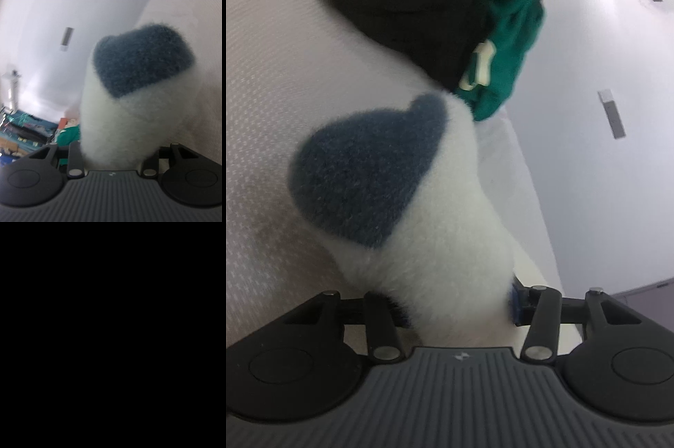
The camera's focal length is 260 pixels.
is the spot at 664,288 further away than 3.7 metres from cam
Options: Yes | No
No
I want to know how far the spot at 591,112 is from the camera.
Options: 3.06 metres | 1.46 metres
1.46 metres
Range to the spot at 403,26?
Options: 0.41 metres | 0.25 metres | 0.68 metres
0.25 metres
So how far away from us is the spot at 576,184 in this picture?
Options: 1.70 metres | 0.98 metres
1.70 metres
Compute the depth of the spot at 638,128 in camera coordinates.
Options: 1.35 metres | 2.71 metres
1.35 metres
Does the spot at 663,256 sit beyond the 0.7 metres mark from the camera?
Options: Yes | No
Yes
